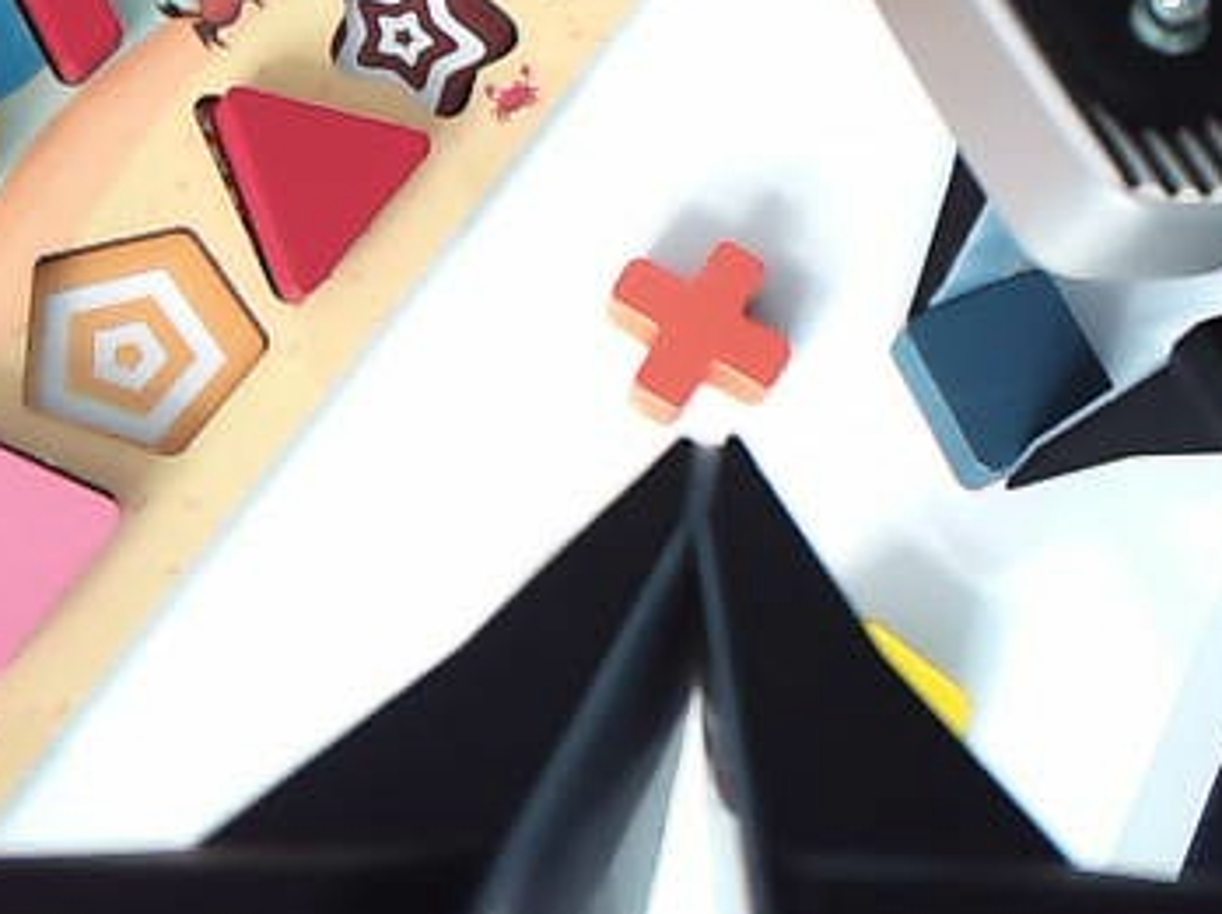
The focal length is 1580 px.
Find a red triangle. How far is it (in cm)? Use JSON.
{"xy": [316, 169], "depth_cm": 31.3}
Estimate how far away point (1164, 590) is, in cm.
35.5
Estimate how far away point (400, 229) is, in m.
0.324
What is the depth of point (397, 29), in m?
0.336
